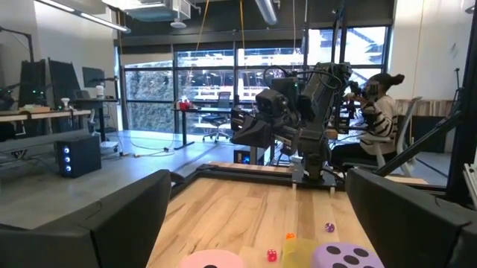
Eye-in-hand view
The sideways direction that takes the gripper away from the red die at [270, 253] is left.
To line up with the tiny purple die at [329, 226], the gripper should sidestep right.
